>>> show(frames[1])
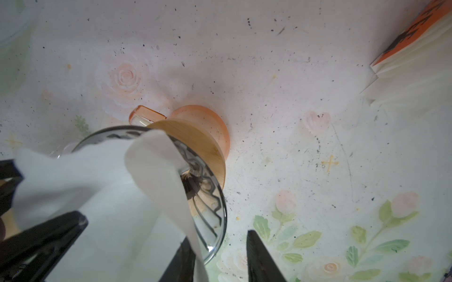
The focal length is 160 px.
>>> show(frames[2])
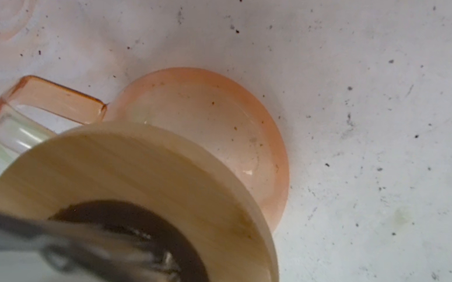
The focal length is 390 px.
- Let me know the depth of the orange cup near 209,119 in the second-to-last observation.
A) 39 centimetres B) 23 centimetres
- B
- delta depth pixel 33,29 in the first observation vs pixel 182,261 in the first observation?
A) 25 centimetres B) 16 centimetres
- B
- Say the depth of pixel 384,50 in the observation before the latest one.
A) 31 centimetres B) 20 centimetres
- B
